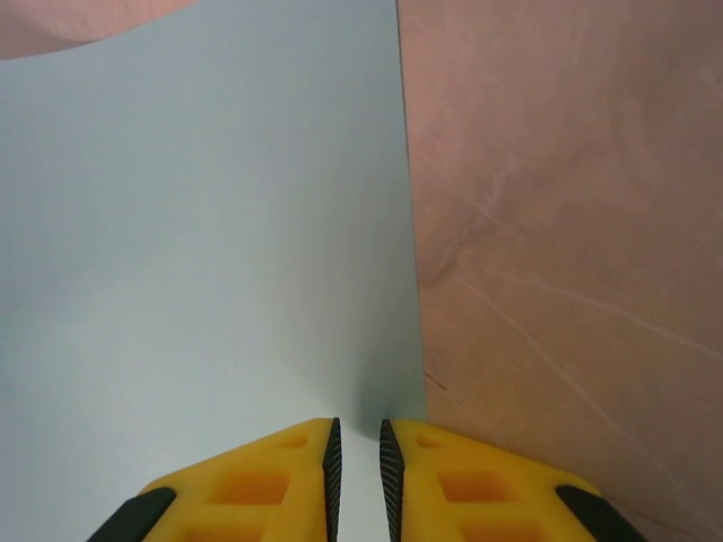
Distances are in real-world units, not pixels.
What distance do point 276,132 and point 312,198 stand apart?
0.014 meters

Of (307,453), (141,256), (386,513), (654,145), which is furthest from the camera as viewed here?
(141,256)

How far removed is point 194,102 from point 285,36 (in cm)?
2.9

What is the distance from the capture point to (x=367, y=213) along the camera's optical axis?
76 millimetres

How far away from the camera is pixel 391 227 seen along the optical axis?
74 millimetres

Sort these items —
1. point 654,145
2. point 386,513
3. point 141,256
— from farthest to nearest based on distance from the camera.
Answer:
point 141,256, point 386,513, point 654,145

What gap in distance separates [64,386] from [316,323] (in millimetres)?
141

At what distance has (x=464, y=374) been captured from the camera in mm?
76

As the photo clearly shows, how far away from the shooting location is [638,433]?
6.1 cm

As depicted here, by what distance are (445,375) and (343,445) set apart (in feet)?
0.124

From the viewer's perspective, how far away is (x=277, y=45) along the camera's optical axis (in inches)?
2.96

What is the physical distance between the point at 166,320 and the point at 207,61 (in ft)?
0.249

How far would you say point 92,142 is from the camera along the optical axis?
4.86 inches

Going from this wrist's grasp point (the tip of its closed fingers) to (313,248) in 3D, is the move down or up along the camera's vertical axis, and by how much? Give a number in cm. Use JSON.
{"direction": "up", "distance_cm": 4.0}

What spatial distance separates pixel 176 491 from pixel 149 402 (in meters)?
0.102

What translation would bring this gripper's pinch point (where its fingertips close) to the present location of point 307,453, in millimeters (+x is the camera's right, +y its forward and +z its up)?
(-9, -20, 5)

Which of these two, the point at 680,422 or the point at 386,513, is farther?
the point at 386,513

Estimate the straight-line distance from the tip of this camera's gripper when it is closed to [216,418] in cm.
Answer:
6.0

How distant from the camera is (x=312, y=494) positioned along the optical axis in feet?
0.202

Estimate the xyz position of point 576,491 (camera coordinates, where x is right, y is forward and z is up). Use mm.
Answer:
(30, 60, -30)

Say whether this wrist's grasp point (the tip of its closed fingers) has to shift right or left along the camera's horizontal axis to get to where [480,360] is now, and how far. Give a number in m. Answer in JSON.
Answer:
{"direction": "right", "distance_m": 0.019}

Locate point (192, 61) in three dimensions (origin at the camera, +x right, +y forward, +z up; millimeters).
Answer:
(-33, 89, 43)

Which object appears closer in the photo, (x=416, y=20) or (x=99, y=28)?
(x=416, y=20)

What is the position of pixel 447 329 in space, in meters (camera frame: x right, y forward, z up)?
(0.015, 0.074, -0.009)

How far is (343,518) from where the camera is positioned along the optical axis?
0.113 meters

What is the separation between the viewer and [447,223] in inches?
2.67

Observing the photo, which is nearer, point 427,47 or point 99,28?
point 427,47
